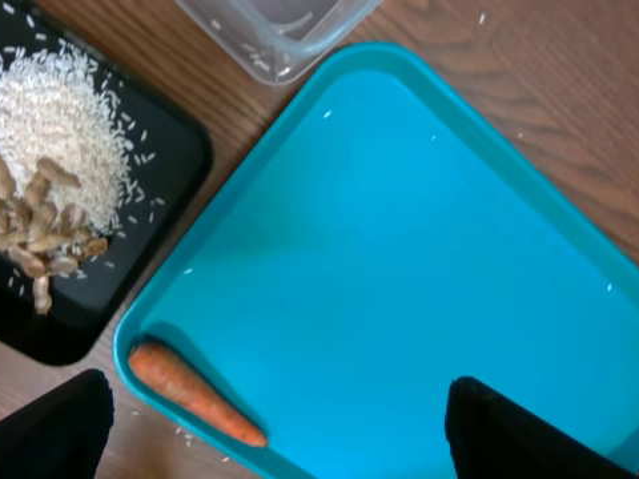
> If the gripper was sweeping leftward in the camera view to line up with the carrot and stopped now, which describes its error, overshot or stopped short?
stopped short
> Suppose a robot drags the carrot a little to the right. Relative to the image, is that toward the centre or away from the centre?
toward the centre
